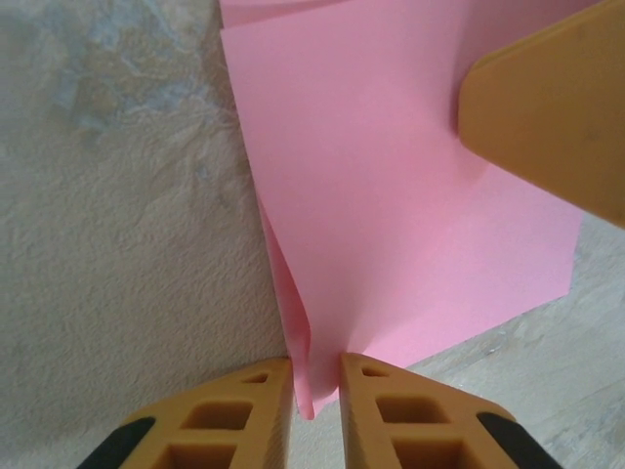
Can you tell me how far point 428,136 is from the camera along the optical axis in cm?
8.2

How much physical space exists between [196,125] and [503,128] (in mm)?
55

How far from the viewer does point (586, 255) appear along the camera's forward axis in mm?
126

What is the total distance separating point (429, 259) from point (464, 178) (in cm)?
2.2

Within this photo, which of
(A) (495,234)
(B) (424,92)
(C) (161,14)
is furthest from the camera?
(A) (495,234)

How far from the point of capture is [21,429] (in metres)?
0.07

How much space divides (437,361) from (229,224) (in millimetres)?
81

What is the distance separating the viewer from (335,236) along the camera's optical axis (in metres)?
0.08

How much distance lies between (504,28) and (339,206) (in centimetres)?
5.1

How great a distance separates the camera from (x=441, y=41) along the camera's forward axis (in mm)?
74

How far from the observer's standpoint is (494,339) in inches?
4.87

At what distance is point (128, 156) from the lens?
61 mm

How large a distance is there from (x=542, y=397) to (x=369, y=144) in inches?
5.64

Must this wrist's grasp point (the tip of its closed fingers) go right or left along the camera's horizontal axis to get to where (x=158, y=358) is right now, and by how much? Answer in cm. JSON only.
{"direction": "left", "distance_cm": 3.1}

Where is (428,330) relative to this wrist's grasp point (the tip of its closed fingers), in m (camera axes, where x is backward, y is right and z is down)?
(-0.013, 0.033, -0.006)

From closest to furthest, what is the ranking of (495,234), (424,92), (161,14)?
(161,14) < (424,92) < (495,234)

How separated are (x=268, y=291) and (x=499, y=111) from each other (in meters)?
0.06

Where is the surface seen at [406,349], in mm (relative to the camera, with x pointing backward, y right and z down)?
(-106, 27, 33)

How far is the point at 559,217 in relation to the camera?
0.11m

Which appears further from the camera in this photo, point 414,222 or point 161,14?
point 414,222

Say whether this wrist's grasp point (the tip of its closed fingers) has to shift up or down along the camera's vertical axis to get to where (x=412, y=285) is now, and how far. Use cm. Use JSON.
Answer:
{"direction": "up", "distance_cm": 2.0}

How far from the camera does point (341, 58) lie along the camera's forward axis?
6.8 centimetres

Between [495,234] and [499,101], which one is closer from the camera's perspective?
[499,101]

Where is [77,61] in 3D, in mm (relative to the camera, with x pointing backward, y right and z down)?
(-53, -33, -24)

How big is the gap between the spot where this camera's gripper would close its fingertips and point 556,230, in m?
0.08

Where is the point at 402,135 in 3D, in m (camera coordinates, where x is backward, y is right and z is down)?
(-0.079, 0.020, -0.020)
